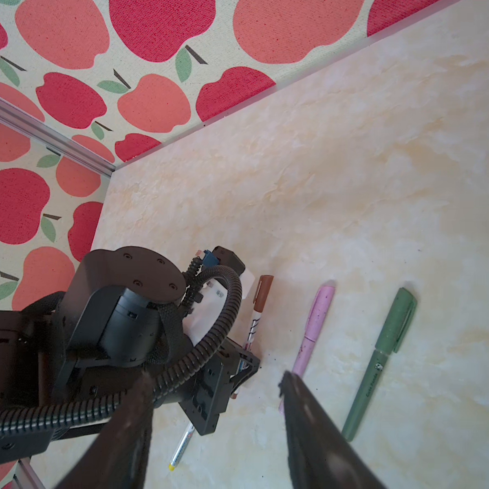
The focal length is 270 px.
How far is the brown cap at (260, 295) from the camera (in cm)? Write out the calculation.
Physical size ≈ 4.5 cm
Edge pixels: (256, 310), (267, 275)
Size in pixels = √((267 - 256)² + (310 - 275)²) = 37 px
Distance from the camera = focal length × physical size / size in pixels = 270 × 4.5 / 37 = 32.8 cm
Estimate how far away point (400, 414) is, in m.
0.234
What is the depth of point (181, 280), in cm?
20.4
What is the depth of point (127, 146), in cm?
77.4
